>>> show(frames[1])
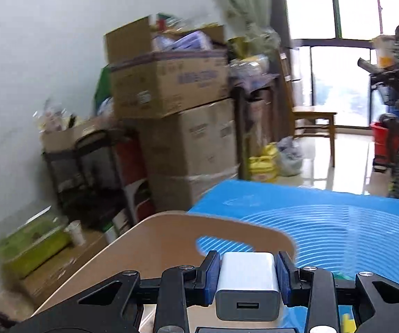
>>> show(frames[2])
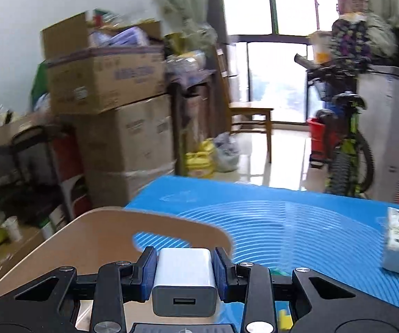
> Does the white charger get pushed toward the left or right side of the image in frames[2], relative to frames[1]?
Left
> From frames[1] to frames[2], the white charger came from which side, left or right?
Right
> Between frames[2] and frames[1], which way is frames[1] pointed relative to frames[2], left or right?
Left
